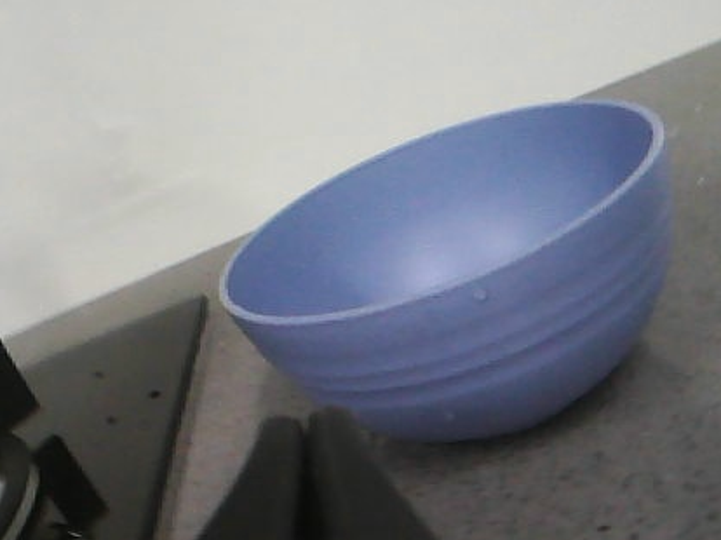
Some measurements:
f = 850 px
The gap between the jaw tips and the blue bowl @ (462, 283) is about 4 inches.
